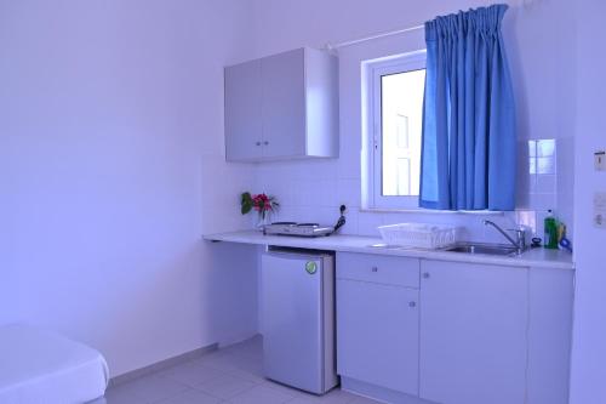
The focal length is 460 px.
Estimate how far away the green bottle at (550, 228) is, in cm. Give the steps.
Edge pixels: (550, 209), (551, 248)
Physical size: about 20.3 cm
Size in the image = sqrt((551 - 550)^2 + (248 - 209)^2) = 39 px
Depth = focal length * physical size / size in the image = 460 * 20.3 / 39 = 239.4 cm
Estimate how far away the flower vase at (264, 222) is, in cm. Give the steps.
Edge pixels: (263, 212), (263, 231)
Physical size: about 15.6 cm
Size in the image = 231 - 212 = 19 px
Depth = focal length * physical size / size in the image = 460 * 15.6 / 19 = 377.7 cm
